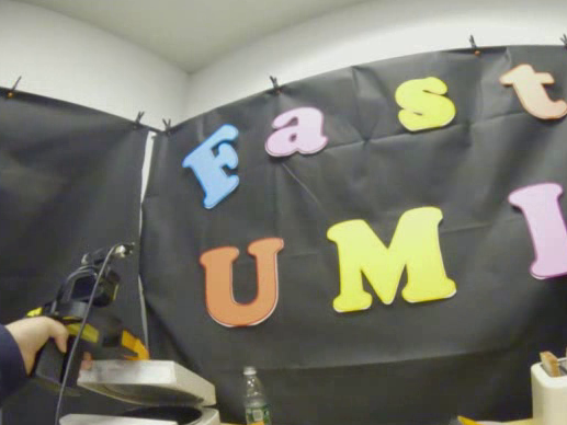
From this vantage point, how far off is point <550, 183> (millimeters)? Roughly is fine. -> About 803 millimeters.
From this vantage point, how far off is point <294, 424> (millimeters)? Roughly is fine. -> About 883 millimeters.
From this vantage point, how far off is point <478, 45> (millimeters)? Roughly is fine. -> About 1238 millimeters.
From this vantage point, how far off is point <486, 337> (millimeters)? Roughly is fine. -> About 728 millimeters.
